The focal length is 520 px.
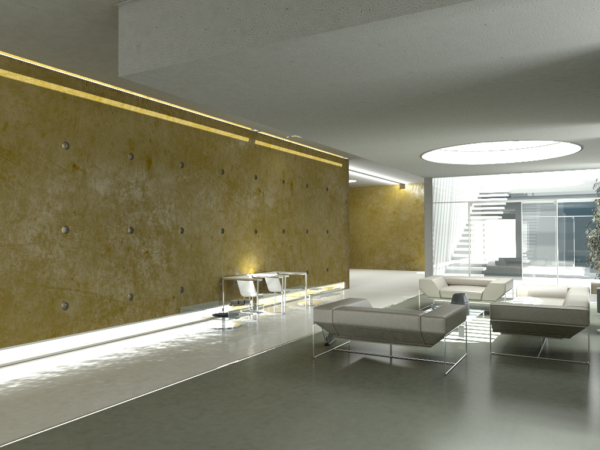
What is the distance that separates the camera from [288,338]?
6.91 m

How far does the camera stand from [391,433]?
11.9 feet

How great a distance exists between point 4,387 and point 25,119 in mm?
2841

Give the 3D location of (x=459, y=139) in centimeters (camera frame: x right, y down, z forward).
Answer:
(221, -119, 722)

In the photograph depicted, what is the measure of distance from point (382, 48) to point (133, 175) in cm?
448

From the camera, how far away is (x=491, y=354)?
5.98 m

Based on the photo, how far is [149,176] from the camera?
7.33 m

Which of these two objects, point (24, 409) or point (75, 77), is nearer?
point (24, 409)

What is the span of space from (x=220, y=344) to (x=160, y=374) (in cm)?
142

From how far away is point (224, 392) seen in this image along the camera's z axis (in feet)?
15.0

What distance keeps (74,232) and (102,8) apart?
9.45 feet

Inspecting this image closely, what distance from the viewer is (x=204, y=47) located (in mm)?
3858

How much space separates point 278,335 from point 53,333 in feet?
9.22

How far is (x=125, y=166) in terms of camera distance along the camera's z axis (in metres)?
6.96

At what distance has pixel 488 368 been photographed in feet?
17.6

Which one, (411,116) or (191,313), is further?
(191,313)

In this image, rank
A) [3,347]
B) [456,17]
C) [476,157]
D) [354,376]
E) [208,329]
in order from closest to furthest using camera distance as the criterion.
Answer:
1. [456,17]
2. [354,376]
3. [3,347]
4. [208,329]
5. [476,157]

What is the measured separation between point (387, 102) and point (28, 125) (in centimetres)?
393

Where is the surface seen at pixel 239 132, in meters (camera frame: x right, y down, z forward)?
(-1.07, -1.64, 9.23)

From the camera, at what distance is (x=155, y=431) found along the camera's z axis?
3673 millimetres

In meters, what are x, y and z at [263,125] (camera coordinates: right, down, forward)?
(-0.64, -1.75, 9.13)

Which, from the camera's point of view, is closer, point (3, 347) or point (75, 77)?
point (3, 347)

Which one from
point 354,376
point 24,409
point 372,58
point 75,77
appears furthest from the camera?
point 75,77
